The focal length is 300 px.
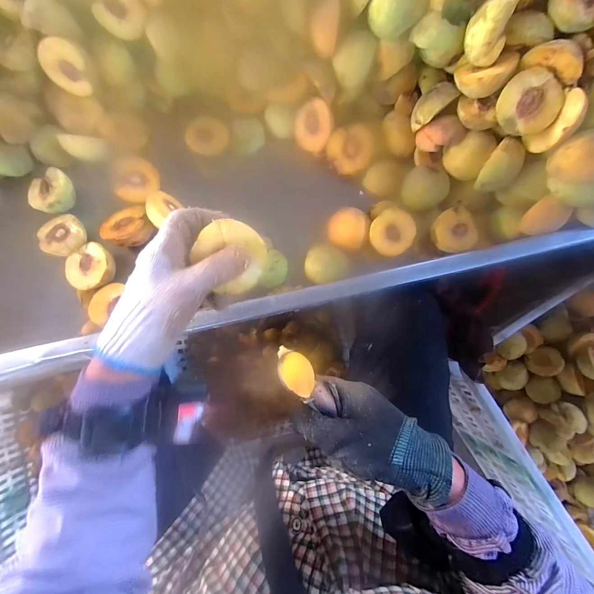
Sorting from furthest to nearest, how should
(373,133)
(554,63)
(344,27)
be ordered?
(373,133) > (344,27) > (554,63)

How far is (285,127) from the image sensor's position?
43.4 cm

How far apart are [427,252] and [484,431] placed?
1.453 ft

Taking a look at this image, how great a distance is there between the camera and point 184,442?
0.797 ft

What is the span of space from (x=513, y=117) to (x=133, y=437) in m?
0.484

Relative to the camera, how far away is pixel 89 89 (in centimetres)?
40.5

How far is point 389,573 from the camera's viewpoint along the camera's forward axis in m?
0.273

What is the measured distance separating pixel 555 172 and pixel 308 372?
1.202 ft

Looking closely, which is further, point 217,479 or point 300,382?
point 217,479

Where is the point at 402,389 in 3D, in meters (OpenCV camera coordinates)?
(0.135, 0.118, 0.380)

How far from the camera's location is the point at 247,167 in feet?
1.511

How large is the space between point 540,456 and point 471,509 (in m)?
0.494

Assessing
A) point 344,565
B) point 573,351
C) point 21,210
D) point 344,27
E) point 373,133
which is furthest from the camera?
point 573,351

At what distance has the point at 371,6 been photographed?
331 mm

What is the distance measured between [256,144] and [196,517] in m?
0.504

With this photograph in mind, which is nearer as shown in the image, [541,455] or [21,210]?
[21,210]

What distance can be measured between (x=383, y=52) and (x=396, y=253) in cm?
24.0

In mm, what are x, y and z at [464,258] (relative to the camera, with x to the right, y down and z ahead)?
(216, -50, 382)

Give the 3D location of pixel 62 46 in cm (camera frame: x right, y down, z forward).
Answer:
(-28.6, -30.6, 36.2)

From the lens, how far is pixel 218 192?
1.535 ft

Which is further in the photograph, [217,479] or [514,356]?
[514,356]

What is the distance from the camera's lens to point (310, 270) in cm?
40.7

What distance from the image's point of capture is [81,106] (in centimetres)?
41.8
